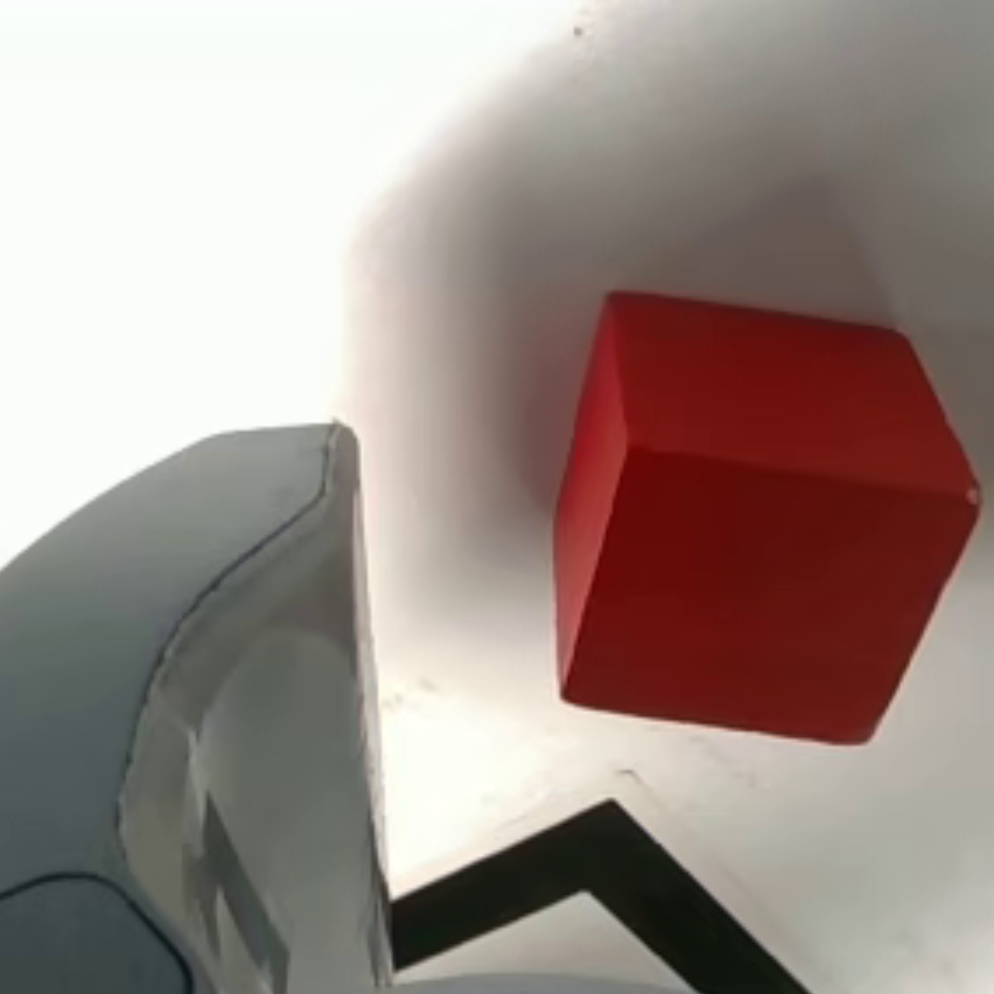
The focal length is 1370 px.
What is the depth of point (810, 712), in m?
0.170
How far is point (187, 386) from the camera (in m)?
0.198
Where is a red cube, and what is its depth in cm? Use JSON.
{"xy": [764, 495], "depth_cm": 15.2}
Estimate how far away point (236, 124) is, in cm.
17.3
